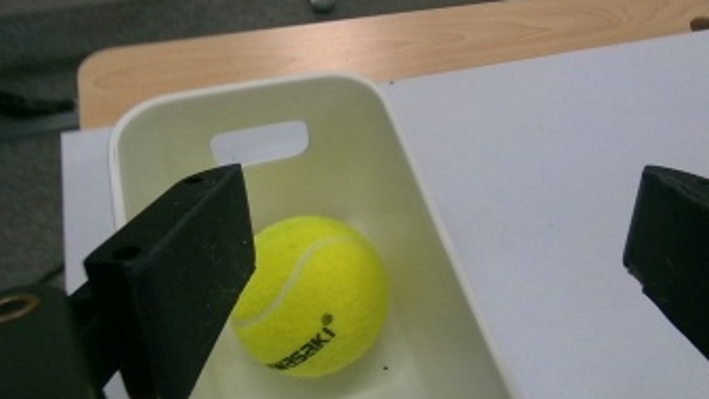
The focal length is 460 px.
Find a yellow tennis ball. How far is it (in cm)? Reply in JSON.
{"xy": [311, 295], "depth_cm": 17.0}
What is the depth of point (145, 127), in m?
0.165
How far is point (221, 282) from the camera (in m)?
0.085
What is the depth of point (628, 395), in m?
0.225
